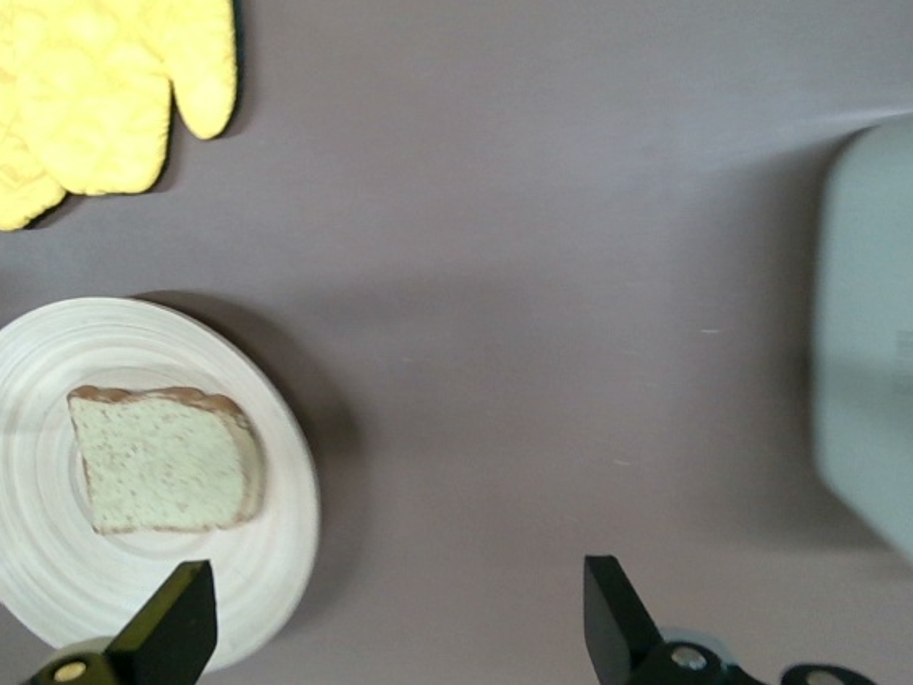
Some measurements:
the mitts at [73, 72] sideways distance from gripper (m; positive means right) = -0.23
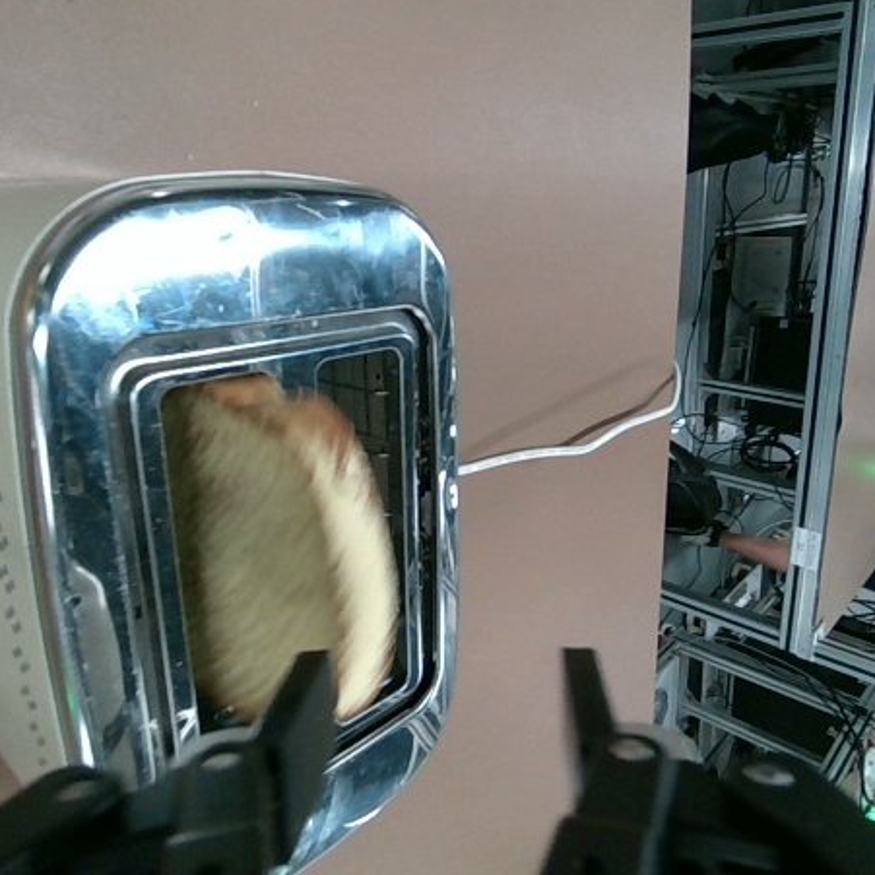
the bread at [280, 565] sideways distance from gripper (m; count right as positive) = -0.05
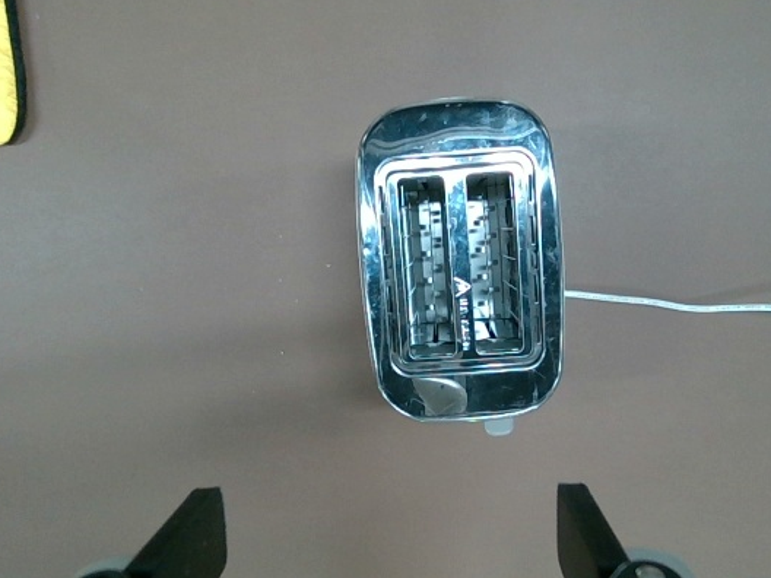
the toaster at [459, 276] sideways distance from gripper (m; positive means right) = 0.04
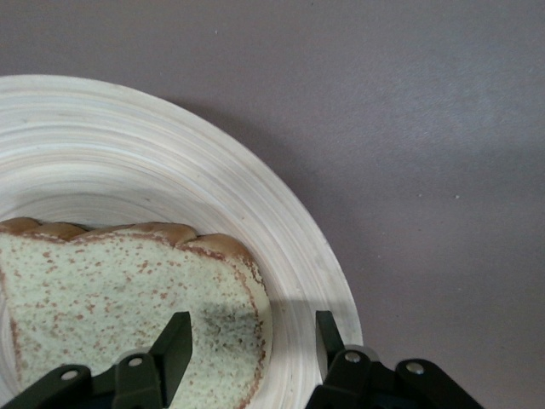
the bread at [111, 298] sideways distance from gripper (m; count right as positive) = -0.07
